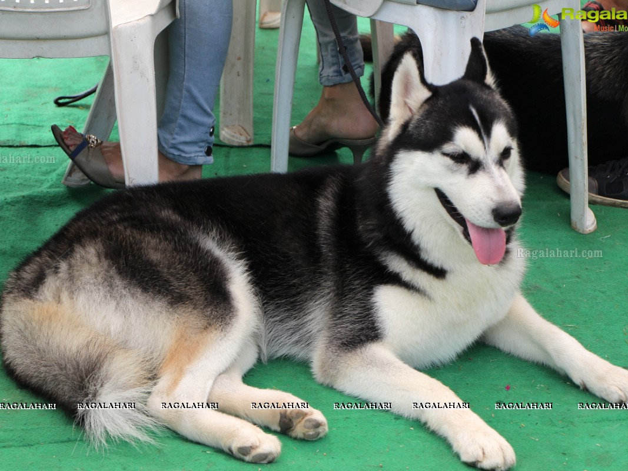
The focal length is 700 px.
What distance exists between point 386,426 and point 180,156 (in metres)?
1.66

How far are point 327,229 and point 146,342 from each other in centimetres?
80

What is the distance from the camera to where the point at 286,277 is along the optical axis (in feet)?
8.72

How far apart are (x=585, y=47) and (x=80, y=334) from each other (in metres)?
3.38

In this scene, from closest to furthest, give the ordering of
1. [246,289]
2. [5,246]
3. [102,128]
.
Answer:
[246,289], [5,246], [102,128]

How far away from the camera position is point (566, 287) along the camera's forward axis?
10.3 ft

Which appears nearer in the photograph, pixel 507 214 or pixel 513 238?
pixel 507 214

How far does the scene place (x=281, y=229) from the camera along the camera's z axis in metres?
2.68

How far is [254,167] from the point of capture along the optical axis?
4219 mm

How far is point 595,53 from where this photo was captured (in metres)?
4.14

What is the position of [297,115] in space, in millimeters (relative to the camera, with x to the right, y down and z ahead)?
(-115, -843, 4930)

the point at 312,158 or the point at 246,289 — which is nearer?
the point at 246,289

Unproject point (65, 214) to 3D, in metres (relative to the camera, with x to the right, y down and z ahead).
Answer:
(-1.29, -0.11, 3.66)

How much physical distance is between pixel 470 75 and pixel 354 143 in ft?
4.84

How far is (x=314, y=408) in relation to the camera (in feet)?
7.68

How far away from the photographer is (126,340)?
7.55 ft

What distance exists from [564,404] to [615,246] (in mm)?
1322

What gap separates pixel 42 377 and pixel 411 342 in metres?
1.23

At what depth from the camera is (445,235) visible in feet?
8.03

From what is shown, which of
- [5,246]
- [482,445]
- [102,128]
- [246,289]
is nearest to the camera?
[482,445]

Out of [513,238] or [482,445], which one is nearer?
[482,445]

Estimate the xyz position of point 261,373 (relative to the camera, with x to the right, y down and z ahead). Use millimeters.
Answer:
(-197, 518, 2643)

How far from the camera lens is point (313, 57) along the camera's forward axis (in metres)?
5.88
